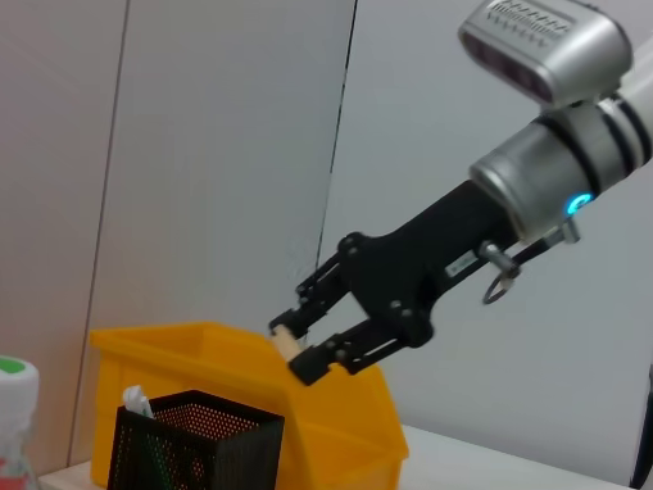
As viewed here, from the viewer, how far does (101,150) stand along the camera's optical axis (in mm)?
606

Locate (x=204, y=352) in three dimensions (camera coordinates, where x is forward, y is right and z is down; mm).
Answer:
(691, -108, 95)

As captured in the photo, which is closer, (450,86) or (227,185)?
(227,185)

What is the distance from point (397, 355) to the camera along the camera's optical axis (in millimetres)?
945

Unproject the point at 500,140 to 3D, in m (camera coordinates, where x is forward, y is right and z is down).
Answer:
(0.901, 0.199, -0.120)

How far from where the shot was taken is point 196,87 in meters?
0.702

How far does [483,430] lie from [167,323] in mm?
405

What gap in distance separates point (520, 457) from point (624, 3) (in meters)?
0.512

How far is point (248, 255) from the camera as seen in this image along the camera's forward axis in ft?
2.712

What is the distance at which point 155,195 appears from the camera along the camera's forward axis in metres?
0.672

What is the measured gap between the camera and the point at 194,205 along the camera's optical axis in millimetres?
725

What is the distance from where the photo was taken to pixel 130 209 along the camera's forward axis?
2.118 ft

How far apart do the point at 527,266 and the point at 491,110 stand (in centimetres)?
18.3

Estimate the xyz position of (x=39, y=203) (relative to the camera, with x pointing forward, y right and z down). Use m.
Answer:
(0.558, -0.205, -0.030)

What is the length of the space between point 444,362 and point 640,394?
0.214 m

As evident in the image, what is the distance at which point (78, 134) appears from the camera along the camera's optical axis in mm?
582

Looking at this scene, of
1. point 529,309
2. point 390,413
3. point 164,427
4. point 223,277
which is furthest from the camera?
point 529,309

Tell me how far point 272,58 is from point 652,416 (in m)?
1.442

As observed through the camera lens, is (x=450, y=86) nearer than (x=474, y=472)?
No

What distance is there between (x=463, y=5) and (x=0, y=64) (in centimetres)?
56.8

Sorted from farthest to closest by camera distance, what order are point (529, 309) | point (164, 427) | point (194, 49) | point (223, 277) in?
point (529, 309)
point (223, 277)
point (194, 49)
point (164, 427)

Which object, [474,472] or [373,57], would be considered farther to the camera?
[373,57]

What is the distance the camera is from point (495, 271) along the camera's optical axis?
0.903 metres
